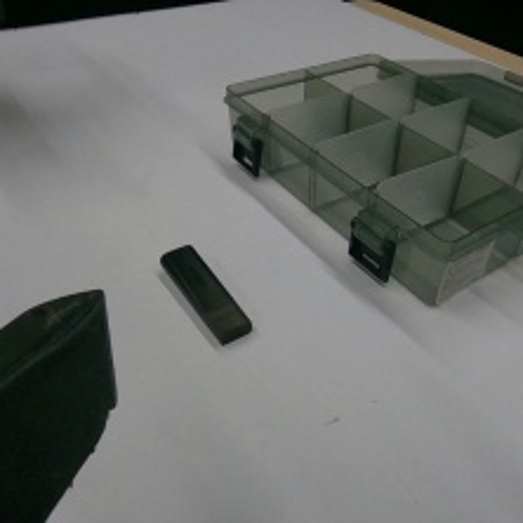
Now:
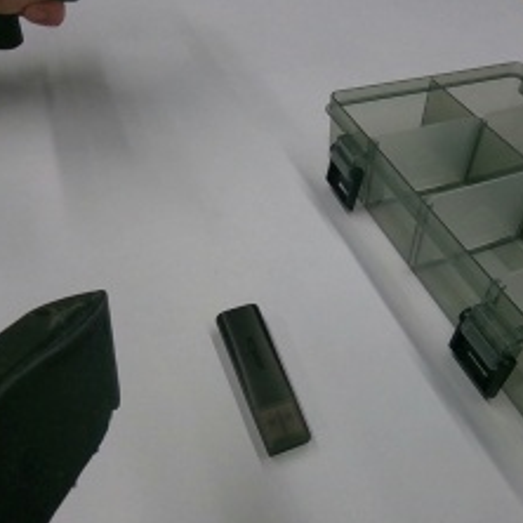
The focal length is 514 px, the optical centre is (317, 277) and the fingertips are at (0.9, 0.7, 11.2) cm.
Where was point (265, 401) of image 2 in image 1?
[211, 308]
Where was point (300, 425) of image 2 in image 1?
[242, 319]
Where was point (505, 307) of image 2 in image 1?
[381, 207]
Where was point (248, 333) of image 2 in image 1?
[189, 264]
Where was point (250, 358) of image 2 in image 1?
[194, 281]
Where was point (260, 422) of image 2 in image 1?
[209, 322]
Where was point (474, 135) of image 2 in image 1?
[345, 106]
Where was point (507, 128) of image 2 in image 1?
[369, 97]
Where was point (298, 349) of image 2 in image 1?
[230, 272]
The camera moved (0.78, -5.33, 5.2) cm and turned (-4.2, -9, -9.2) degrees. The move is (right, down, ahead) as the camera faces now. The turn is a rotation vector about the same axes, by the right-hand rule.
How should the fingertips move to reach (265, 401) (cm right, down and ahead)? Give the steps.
In image 1: (211, 308)
Lens distortion: small
Corrected for the turn = (211, 308) rotated by (4.2, 9, 9.2) degrees = (292, 260)
Parallax in y = 260 - 401 = -141 px
Pixels from centre = 260 - 277 = -17 px
Depth = (focal length · move down - pixels from centre · move ahead) / parallax = (514 · (-5.33) - (-17) · 5.2) / (-141) = (-2739.62 - (-88.4)) / (-141) = -2651.22 / (-141) = 18.8 cm
Right of the camera = (x - centre x) · depth / focal length = (265 - 317) · 18.8 / 514 = -1.9 cm
Down from the camera = (y - centre y) · depth / focal length = (401 - 277) · 18.8 / 514 = 4.5 cm
Offset = (right, down, depth) - fingertips = (-1.9, 4.5, 18.8) - (0.9, 0.7, 11.2) = (-2.8, 3.8, 7.6) cm
Would closing now pinch that exact spot? no
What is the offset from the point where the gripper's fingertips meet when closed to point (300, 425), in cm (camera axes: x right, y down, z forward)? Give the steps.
In image 1: (242, 319)
Lens distortion: small
Corrected for the turn = (242, 319) rotated by (4.2, 9, 9.2) degrees = (320, 275)
Parallax in y = 275 - 425 = -150 px
Pixels from centre = 275 - 277 = -2 px
Depth = (focal length · move down - pixels from centre · move ahead) / parallax = (514 · (-5.33) - (-2) · 5.2) / (-150) = (-2739.62 - (-10.4)) / (-150) = -2729.22 / (-150) = 18.2 cm
Right of the camera = (x - centre x) · depth / focal length = (300 - 317) · 18.2 / 514 = -0.6 cm
Down from the camera = (y - centre y) · depth / focal length = (425 - 277) · 18.2 / 514 = 5.2 cm
Offset = (right, down, depth) - fingertips = (-0.6, 5.2, 18.2) - (0.9, 0.7, 11.2) = (-1.5, 4.5, 7.0) cm
Would closing now pinch that exact spot? no
